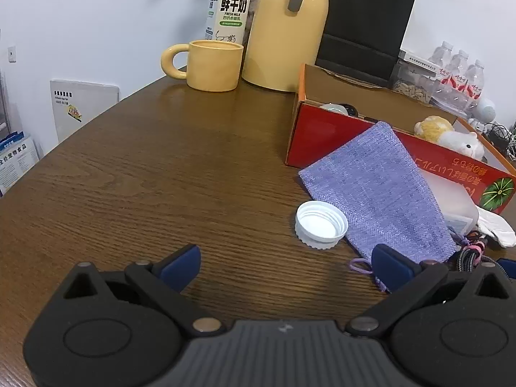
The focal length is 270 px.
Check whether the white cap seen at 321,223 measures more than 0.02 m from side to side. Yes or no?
yes
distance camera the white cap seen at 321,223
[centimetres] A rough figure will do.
The camera is 20 cm from the white cap seen at 321,223.
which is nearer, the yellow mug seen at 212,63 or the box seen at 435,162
I'd say the box.
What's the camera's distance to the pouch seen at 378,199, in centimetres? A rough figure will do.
The depth is 22 cm.
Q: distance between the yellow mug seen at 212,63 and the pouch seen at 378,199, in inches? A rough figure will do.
approx 13 in
